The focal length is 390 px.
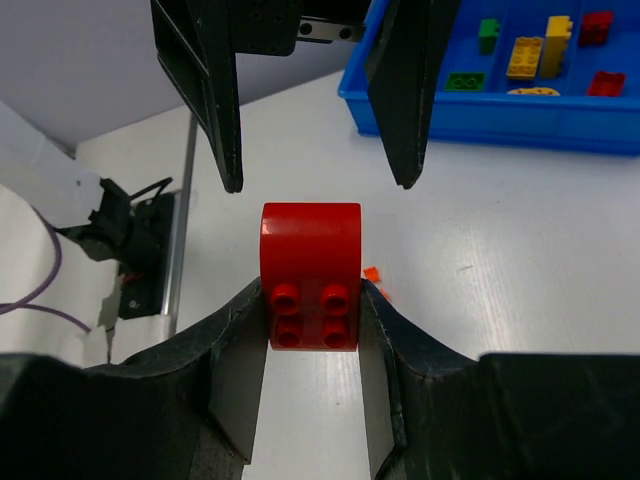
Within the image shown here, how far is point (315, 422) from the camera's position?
16.44 inches

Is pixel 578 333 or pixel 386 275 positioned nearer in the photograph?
pixel 578 333

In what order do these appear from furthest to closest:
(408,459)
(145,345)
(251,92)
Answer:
(251,92), (145,345), (408,459)

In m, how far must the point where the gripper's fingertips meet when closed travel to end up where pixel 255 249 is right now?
0.403

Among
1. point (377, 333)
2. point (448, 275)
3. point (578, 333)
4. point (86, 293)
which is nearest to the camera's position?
point (377, 333)

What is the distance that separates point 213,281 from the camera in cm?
54.3

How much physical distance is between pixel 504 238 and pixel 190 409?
1.411 feet

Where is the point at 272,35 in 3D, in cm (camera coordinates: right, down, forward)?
(-2.5, -9.1, 17.5)

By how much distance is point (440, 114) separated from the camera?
0.465 metres

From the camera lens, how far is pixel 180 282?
0.563 meters

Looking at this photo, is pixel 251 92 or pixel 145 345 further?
pixel 251 92

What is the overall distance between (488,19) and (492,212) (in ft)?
0.909

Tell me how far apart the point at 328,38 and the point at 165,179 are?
511mm

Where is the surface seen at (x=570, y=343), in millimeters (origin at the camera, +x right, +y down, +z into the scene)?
(230, 100, 369)

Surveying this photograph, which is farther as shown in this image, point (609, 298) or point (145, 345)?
point (145, 345)

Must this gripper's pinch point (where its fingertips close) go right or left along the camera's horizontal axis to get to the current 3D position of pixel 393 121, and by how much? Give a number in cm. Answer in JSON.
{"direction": "right", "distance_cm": 3.4}

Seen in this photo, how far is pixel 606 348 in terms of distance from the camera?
1.173ft

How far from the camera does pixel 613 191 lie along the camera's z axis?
41.4cm

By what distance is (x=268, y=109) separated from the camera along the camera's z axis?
2.149ft

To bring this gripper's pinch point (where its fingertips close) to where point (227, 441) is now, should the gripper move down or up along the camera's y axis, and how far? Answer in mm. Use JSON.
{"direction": "down", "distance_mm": 25}

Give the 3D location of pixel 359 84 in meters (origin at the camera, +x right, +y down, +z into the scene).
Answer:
(0.041, -0.201, 0.513)

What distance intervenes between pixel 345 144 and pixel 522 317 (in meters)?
0.324

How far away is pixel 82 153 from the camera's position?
30.57 inches

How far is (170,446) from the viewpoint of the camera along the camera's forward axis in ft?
0.198

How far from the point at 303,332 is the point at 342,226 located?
4.0 centimetres

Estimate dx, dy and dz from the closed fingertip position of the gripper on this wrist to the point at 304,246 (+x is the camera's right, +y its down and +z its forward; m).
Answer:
(-0.002, -0.016, -0.029)

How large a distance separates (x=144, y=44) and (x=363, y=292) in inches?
26.07
